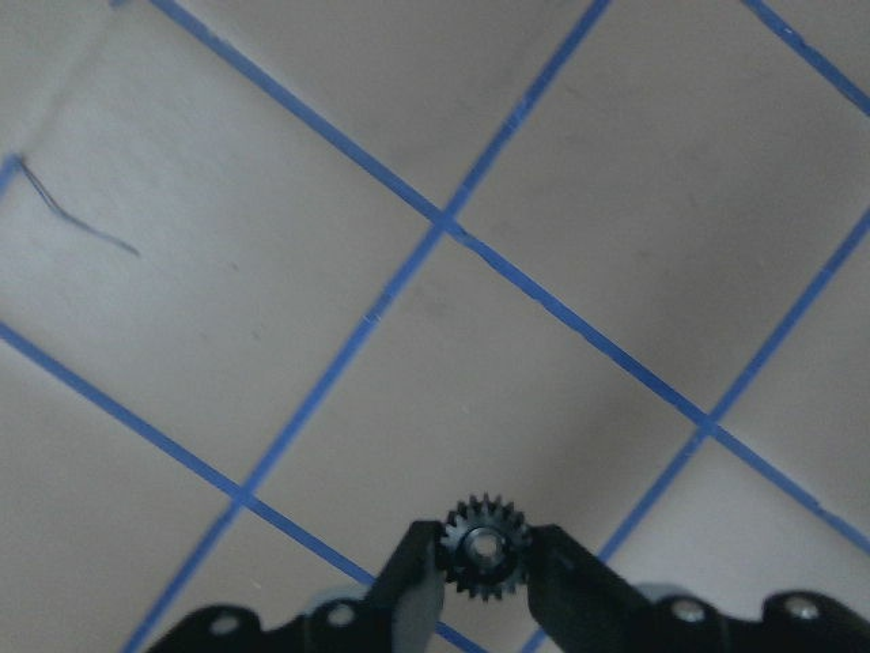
Question: Looking at the picture, what's the actual width of the small toothed metal gear? Use a full sentence.
Answer: To fit around the small toothed metal gear, the fingers should spread 1.9 cm.

